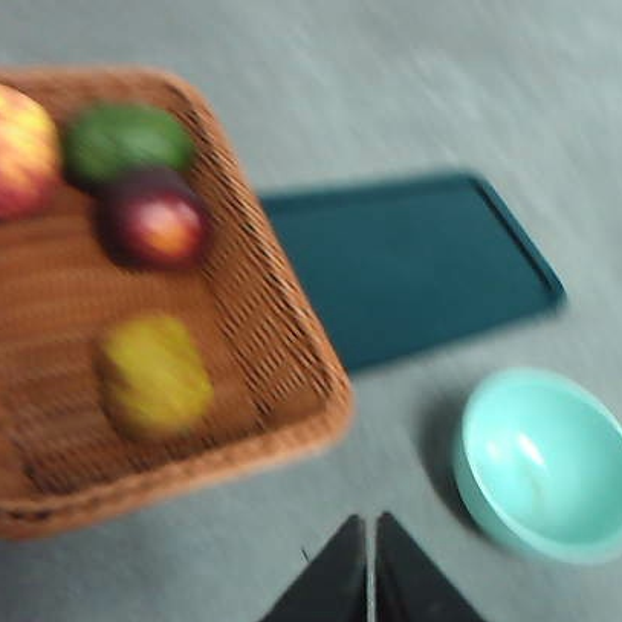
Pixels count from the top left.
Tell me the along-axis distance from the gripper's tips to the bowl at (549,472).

315 millimetres.

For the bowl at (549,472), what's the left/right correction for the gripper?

Right 120 millimetres.

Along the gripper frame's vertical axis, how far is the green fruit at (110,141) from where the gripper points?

Up 52 millimetres.

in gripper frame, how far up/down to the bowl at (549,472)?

Down 163 millimetres.

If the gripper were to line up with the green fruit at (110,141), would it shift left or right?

Left.

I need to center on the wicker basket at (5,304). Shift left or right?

Left.

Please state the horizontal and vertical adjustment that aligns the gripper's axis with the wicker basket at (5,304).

Left 210 millimetres / down 35 millimetres.

